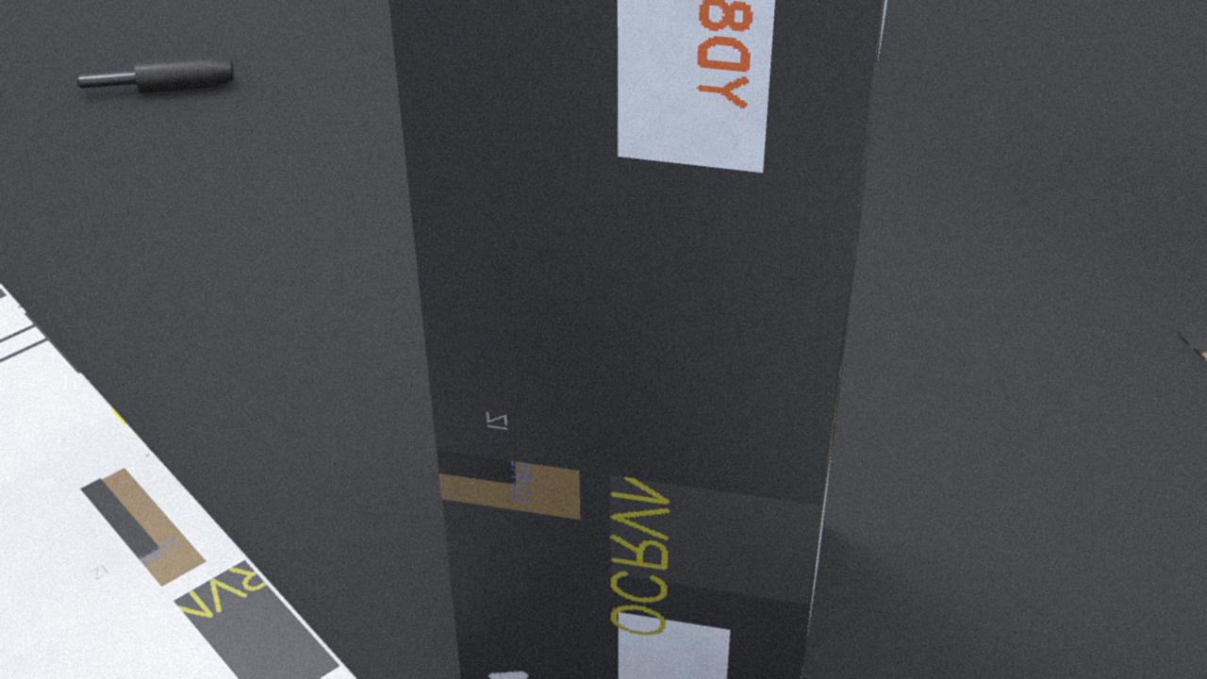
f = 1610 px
Measured in 3D, the distance from the spot at pixel (806,448) to the plug near (167,74) is 303 mm.
In this image, the depth of the spot at pixel (38,417) is roughly 371 mm.
Relative to the camera, the plug near (167,74) is deeper than the spot at pixel (5,556) by 151 mm.
Measured from the camera, the spot at pixel (144,275) is 428 mm away.
The distance from the camera to the spot at pixel (913,321) is 412 mm.
The spot at pixel (593,221) appears at a camera distance of 235 mm.
The scene depth at the spot at pixel (462,294) is 250 mm.
